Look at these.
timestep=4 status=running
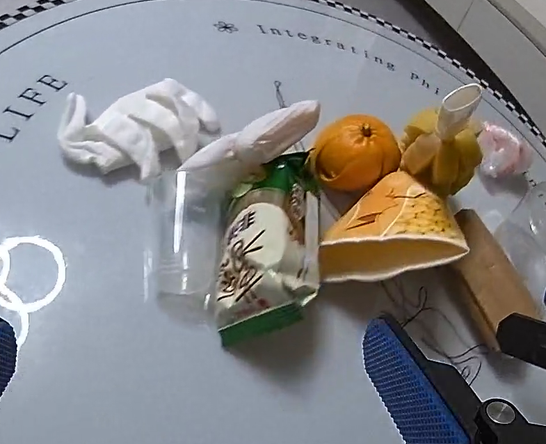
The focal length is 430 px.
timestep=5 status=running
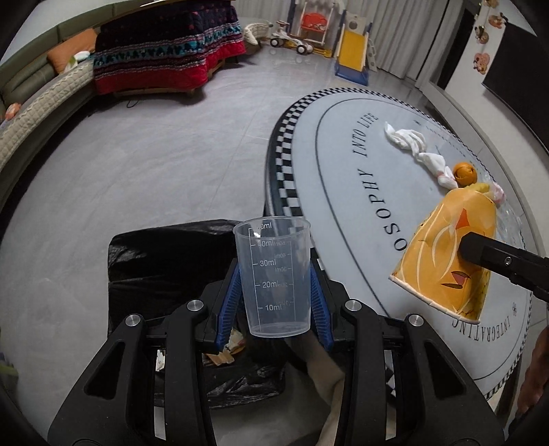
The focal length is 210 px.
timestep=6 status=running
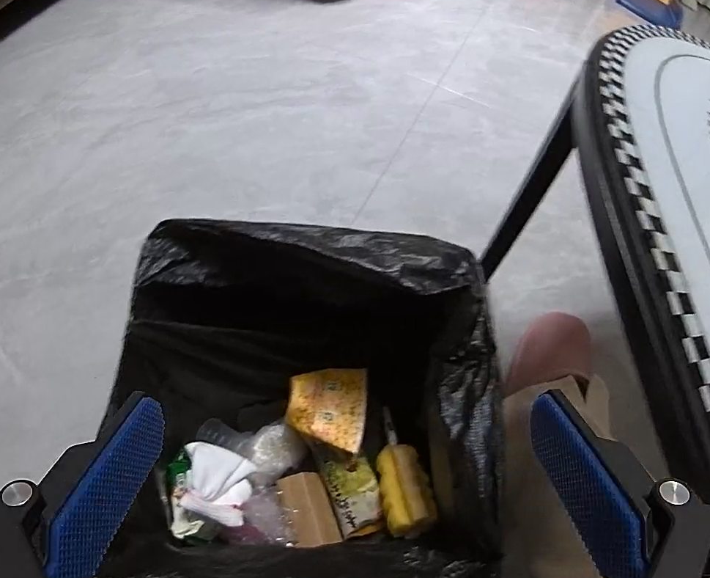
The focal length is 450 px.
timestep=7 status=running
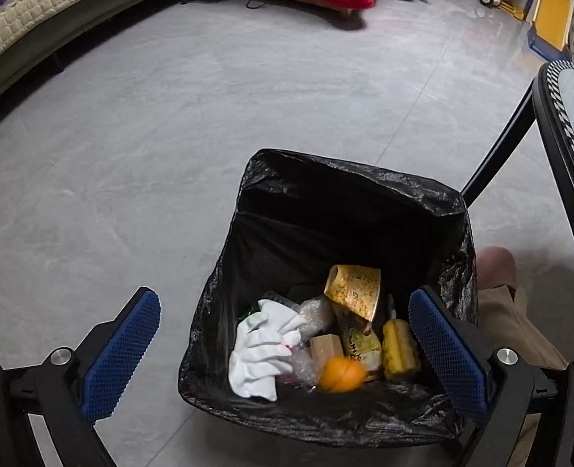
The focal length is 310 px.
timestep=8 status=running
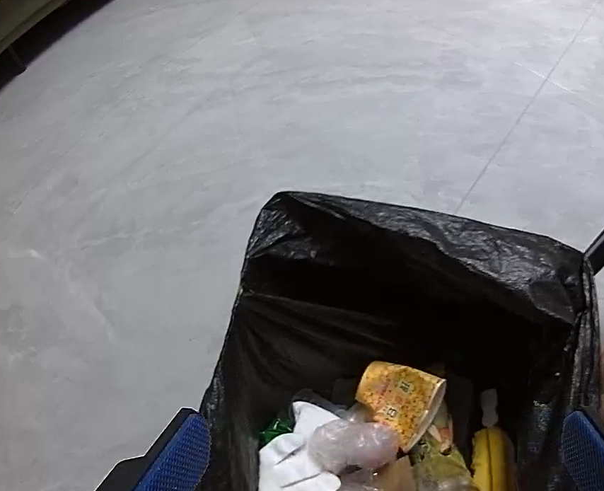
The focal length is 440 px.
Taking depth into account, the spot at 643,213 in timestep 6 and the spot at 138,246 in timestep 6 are 659 millimetres apart.
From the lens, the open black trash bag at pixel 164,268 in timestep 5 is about 410 millimetres away.
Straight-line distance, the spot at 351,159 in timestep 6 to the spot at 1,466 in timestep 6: 752 millimetres.
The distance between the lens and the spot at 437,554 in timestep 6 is 344 millimetres.
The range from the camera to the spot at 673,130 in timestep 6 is 261 millimetres.
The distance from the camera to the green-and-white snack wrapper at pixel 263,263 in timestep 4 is 194 millimetres.
